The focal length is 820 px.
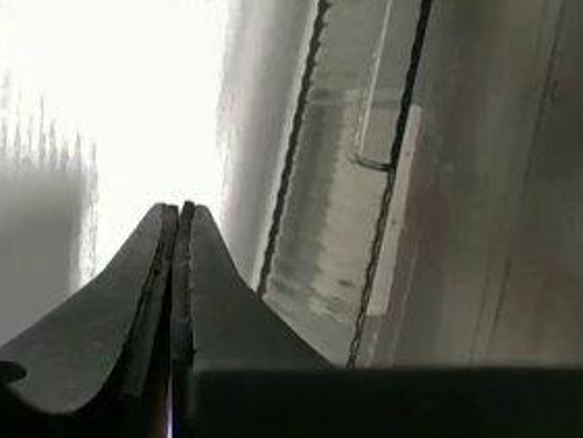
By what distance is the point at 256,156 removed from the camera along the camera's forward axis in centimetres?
21.0

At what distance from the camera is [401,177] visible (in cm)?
23.0

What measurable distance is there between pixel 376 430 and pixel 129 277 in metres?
0.077

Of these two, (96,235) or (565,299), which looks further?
(565,299)

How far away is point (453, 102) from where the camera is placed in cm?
23.3

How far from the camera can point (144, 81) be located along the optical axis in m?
0.195

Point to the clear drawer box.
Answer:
(546, 81)

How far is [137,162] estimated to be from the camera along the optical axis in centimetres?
19.8

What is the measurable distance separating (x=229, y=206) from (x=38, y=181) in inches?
1.93

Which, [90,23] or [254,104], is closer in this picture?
[90,23]

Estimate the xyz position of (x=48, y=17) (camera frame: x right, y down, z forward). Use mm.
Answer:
(-57, -47, 183)

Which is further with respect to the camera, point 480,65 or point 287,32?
point 480,65

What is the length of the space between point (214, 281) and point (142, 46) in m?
0.103

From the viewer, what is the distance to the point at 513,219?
0.245 metres

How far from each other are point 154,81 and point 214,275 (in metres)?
0.099

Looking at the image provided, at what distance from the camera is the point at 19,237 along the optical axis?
7.39 inches

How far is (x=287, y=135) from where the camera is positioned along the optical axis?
213mm

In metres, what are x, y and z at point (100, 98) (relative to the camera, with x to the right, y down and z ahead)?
(-0.046, -0.029, 0.191)
